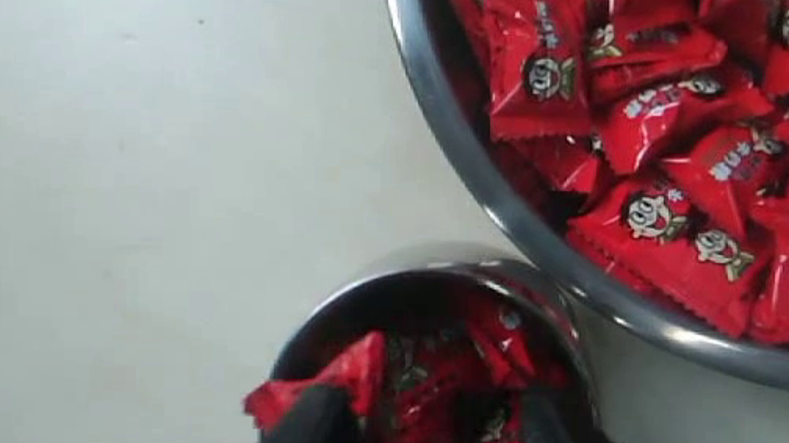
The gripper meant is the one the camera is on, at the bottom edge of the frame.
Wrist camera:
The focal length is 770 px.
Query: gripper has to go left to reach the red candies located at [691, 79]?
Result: nope
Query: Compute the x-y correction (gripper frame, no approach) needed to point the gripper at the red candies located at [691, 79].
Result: 0.066 m right / 0.040 m up
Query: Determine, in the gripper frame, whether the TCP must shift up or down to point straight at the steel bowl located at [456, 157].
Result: up
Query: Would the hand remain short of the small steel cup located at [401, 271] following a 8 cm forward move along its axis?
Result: nope
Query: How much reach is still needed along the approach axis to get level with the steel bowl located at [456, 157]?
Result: about 0.080 m
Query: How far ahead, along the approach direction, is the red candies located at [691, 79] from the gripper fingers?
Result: about 0.097 m
